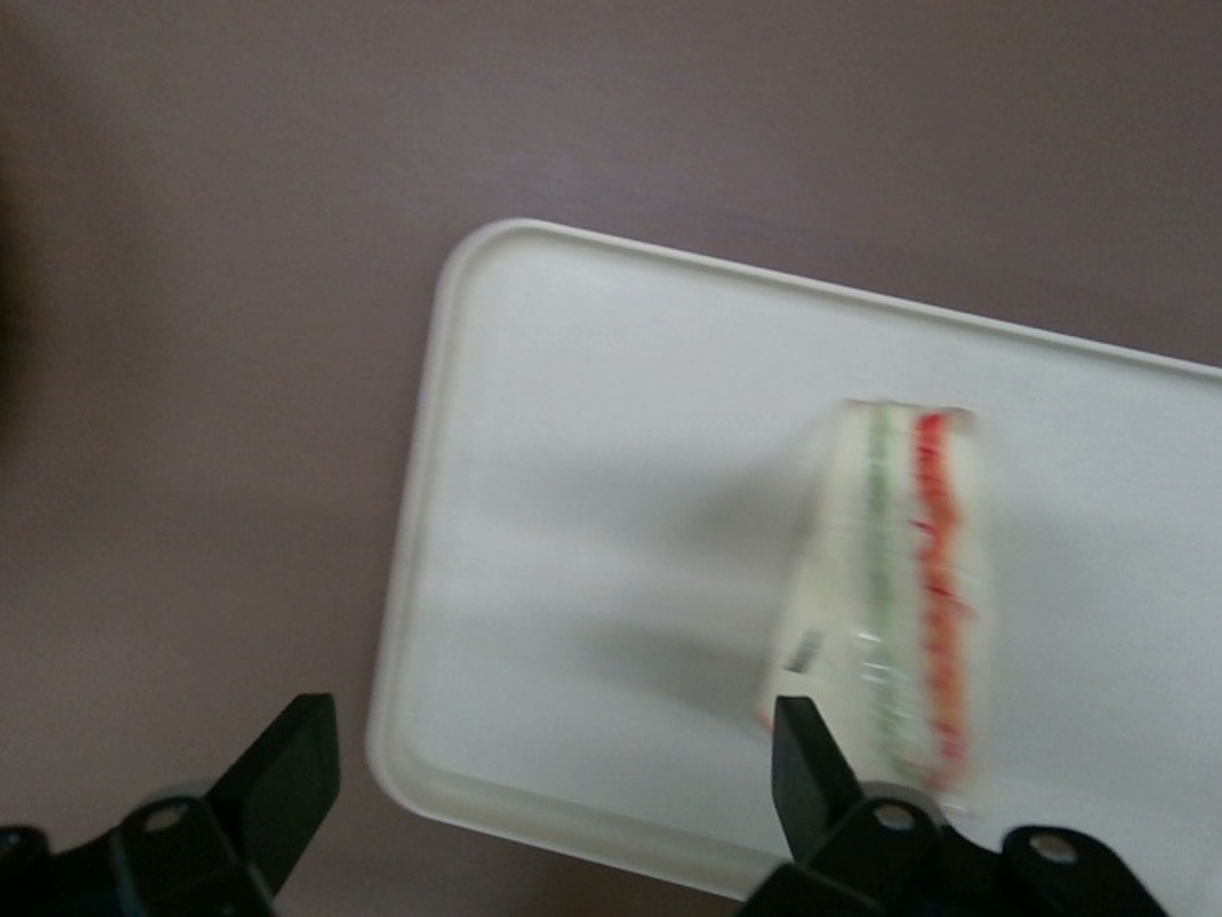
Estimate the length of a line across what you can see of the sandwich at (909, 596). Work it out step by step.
Actual span ≈ 8.0 cm
Edge pixels: (793, 570), (987, 614)
Apparent span = sqrt((987 - 793)^2 + (614 - 570)^2) = 199 px
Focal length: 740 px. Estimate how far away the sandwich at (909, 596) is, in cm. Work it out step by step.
Depth = focal length * actual span / apparent span = 740 * 8.0 / 199 = 29.7 cm
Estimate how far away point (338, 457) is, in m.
0.32
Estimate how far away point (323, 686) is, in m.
0.34
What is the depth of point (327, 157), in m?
0.30
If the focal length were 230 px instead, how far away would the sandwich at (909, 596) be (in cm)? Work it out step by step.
Depth = focal length * actual span / apparent span = 230 * 8.0 / 199 = 9.2 cm
